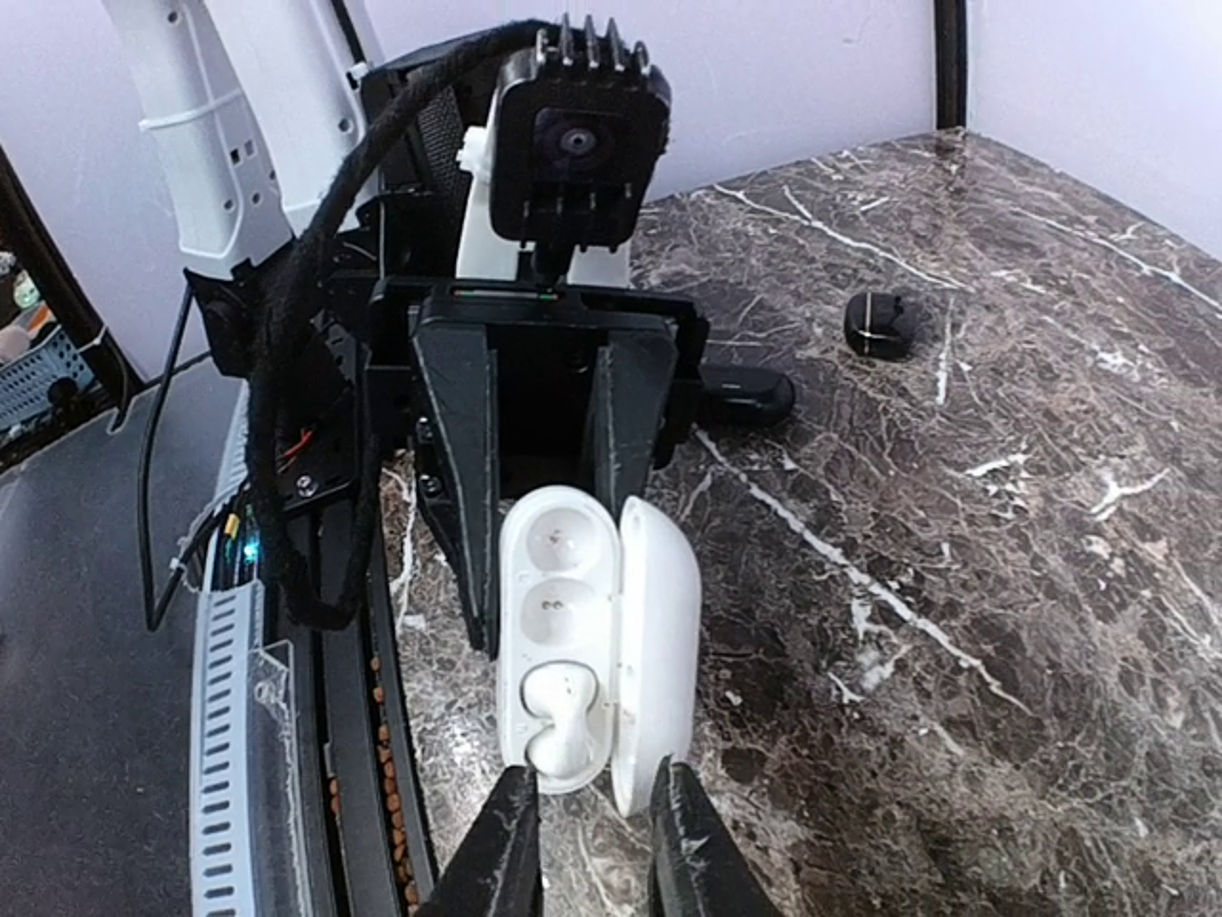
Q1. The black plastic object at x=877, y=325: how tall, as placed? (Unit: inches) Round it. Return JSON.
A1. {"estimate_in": 1}

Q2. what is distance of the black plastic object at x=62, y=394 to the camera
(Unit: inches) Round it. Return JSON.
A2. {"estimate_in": 23}

